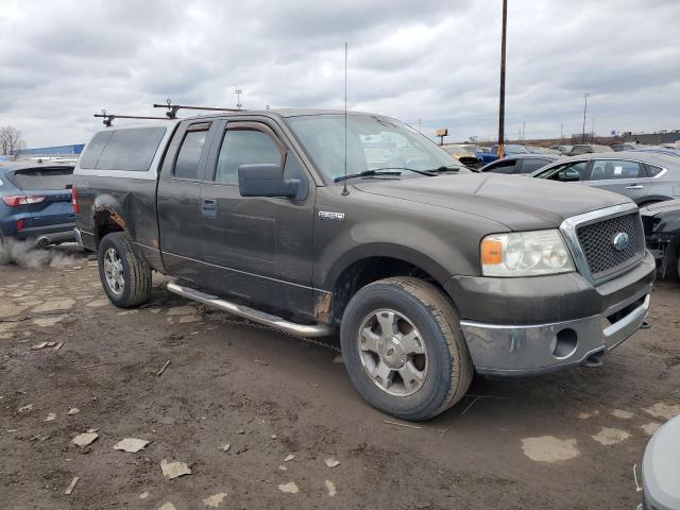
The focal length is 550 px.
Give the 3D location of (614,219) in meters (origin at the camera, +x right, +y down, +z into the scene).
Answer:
(1.65, -0.21, 3.31)

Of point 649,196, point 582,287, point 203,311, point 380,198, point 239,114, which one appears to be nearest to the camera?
point 582,287

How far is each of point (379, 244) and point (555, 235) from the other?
37.6 inches

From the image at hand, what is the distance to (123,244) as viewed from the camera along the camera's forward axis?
5.48 metres

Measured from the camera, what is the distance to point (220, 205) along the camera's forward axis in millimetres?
4234

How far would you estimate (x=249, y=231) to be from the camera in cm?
403

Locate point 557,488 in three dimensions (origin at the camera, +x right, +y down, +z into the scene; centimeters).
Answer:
(104, 112, 264)

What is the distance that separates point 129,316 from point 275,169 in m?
3.05

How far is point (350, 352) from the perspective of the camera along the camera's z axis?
11.3ft

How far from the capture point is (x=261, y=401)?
3.64 metres

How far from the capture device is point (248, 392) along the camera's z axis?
3777 mm

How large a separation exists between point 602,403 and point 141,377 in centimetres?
319

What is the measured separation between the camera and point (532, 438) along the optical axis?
3109mm

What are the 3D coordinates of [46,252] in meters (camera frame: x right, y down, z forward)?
(-4.76, -0.04, 8.94)

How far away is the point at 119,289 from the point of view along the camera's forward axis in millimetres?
5812

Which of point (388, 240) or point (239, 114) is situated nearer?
point (388, 240)

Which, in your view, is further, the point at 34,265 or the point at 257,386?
the point at 34,265

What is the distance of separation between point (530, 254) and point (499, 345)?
19.5 inches

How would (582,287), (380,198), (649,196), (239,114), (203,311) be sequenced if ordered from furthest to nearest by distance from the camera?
1. (649,196)
2. (203,311)
3. (239,114)
4. (380,198)
5. (582,287)

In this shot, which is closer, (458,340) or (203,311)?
(458,340)

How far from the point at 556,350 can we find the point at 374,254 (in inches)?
44.1

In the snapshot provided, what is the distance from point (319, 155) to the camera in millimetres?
3809

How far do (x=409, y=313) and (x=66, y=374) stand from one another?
9.08 feet
